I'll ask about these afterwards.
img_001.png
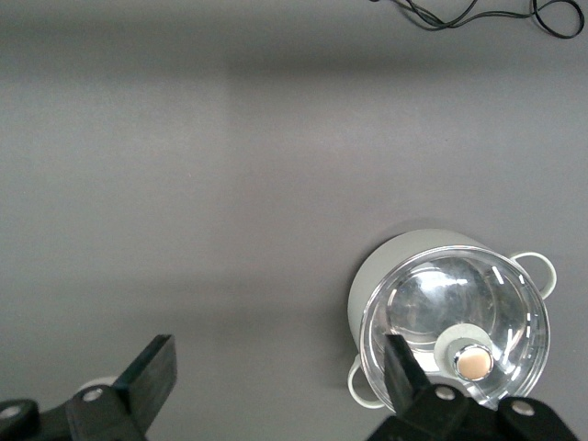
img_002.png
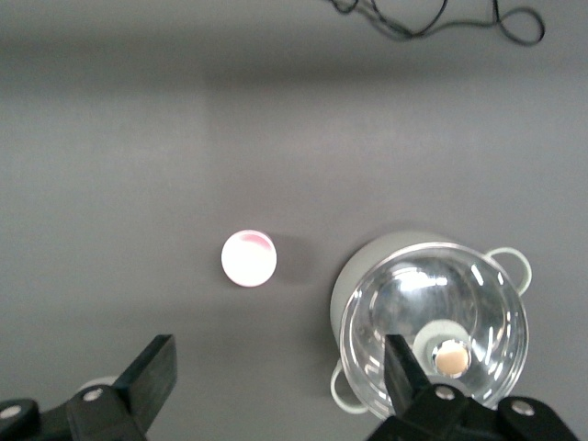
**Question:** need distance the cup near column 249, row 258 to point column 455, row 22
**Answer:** roughly 483 mm

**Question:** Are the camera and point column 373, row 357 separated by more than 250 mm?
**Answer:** yes

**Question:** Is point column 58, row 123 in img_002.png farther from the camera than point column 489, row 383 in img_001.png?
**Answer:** yes

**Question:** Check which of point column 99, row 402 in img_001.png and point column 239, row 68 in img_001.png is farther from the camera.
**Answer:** point column 239, row 68 in img_001.png

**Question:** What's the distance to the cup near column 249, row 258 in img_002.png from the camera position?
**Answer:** roughly 526 mm

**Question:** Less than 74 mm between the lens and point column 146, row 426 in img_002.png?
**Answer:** no

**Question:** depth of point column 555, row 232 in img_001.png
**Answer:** roughly 557 mm

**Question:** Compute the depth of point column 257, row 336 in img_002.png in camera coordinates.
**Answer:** roughly 583 mm

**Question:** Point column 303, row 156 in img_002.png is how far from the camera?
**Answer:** roughly 563 mm

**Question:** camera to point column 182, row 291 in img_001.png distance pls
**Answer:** roughly 583 mm

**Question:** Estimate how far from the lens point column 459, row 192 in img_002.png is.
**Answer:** roughly 565 mm

